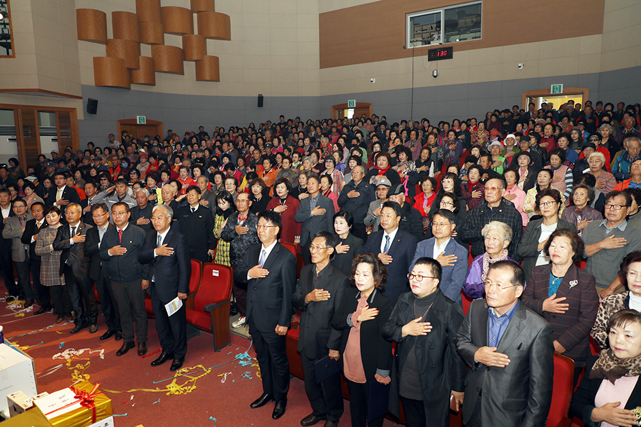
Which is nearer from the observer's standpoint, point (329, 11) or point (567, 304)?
point (567, 304)

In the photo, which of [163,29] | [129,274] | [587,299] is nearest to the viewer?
[587,299]

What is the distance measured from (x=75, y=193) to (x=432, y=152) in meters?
6.70

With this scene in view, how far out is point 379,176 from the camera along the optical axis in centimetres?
563

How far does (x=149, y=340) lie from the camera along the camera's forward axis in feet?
14.9

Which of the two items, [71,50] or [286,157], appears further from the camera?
[71,50]

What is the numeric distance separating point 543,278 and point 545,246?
0.97 ft

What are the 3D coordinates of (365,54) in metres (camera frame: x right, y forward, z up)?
(1.67, 15.16, 5.98)

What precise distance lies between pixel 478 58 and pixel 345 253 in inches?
461

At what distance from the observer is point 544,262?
3.22 metres

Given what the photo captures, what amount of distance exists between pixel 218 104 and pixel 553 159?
1317 cm

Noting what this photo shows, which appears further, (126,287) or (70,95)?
(70,95)

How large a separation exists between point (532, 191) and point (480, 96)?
958cm

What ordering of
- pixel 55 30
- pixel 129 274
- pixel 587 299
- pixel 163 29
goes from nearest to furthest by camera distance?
pixel 587 299 → pixel 129 274 → pixel 55 30 → pixel 163 29

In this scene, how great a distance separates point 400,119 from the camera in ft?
47.9

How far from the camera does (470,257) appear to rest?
405 cm

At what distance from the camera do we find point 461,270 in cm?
309

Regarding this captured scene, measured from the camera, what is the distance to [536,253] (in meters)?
3.29

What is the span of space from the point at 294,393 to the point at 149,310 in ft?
7.04

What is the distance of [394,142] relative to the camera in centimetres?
926

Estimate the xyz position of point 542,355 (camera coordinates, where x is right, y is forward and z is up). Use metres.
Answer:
(1.10, 2.00, -0.71)

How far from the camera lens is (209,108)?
15.8m

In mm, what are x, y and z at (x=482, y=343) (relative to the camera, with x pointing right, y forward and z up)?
(874, 2174, -700)
